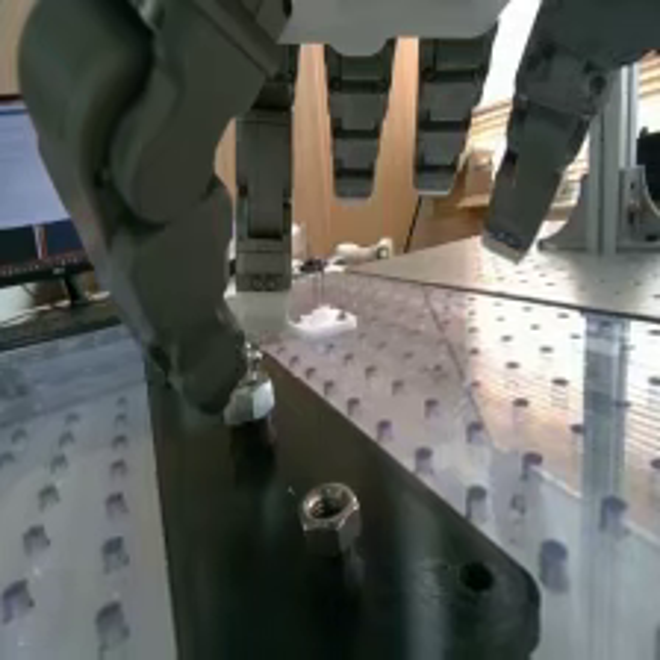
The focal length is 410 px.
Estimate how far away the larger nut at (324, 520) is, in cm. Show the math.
True span: about 1.2 cm
Edge pixels: (302, 520), (360, 520)
Apparent span = 360 - 302 = 58 px
Distance from the camera = focal length * true span / apparent span = 410 * 1.2 / 58 = 8.5 cm
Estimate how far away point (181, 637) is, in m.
0.083
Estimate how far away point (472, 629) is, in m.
0.075
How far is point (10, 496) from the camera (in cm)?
15.6
